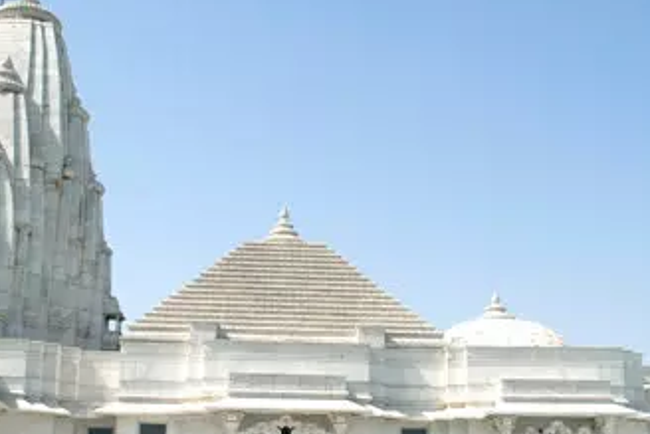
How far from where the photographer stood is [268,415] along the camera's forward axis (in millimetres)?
37853

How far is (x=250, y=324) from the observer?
4514 centimetres

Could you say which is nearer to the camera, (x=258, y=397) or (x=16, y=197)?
(x=258, y=397)

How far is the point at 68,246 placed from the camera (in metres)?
47.7

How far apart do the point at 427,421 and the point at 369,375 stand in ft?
9.14

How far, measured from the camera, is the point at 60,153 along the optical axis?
48226 mm

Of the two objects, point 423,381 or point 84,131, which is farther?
point 84,131

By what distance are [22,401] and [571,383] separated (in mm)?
20241

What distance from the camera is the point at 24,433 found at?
3879 centimetres

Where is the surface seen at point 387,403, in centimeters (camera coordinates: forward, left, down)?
(4055, -240, 717)

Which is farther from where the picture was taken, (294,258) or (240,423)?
(294,258)

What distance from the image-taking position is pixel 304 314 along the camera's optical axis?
45.9 m

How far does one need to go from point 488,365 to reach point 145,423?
43.5ft

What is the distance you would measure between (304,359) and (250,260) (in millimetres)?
9393

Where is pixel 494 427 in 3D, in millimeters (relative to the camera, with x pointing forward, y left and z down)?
(39210, -6301, 7818)

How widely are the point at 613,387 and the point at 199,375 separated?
15.6 meters

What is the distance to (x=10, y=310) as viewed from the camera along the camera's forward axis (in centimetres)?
4352

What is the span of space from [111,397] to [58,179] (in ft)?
39.1

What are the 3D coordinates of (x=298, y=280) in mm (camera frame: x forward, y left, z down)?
(47469, 1200, 2853)

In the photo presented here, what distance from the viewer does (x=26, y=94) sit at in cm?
4804

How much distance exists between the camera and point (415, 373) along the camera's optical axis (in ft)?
135
